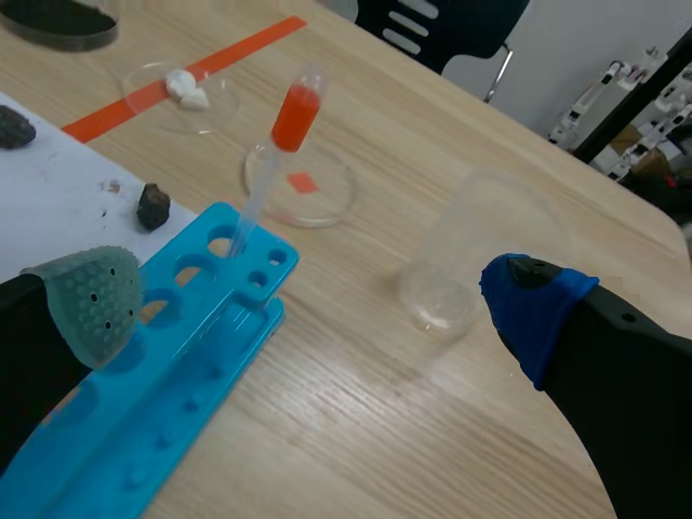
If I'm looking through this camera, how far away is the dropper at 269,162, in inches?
6.3 inches.

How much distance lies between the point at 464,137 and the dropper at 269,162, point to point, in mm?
355 millimetres.

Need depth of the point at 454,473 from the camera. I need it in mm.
244 millimetres.

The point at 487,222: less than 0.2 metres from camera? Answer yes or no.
No.

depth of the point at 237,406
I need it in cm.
22.3 centimetres.

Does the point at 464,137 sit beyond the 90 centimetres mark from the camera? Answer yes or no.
No.

